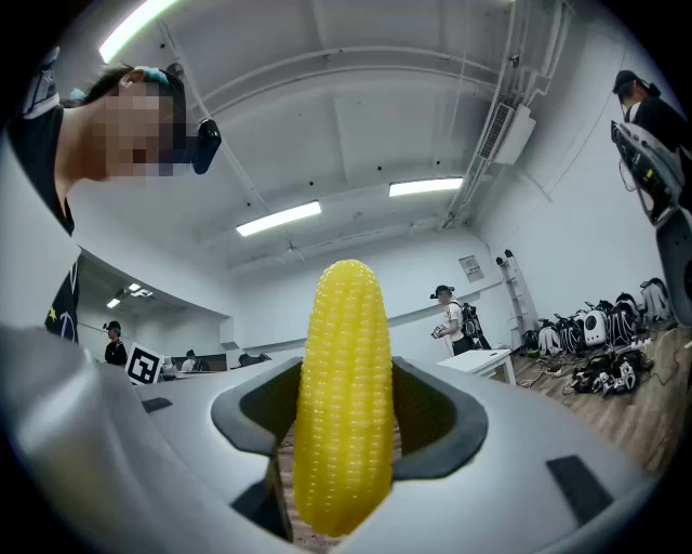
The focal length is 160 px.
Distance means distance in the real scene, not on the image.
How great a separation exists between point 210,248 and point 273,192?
1.876 m

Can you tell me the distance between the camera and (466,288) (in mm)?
2791

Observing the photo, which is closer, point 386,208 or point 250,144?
point 250,144

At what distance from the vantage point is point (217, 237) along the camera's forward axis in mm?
2398

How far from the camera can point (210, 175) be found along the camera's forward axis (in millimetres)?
1677

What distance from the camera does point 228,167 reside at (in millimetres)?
1685

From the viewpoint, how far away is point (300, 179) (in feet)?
7.134

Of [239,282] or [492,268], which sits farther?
[239,282]

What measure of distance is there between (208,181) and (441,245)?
14.297 ft

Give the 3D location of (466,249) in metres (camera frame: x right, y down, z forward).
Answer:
(2.626, -0.600, 3.106)

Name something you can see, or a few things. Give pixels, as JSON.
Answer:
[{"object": "corn cob", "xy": [344, 400]}]

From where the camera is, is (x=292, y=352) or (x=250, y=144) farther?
(x=292, y=352)

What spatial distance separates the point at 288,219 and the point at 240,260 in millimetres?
1917

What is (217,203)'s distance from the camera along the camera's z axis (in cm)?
209.0

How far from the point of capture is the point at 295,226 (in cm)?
289.0

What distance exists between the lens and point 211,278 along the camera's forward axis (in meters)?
2.664

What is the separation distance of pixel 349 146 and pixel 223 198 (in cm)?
205.1

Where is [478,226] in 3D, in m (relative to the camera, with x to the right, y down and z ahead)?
(3.055, -1.164, 3.118)
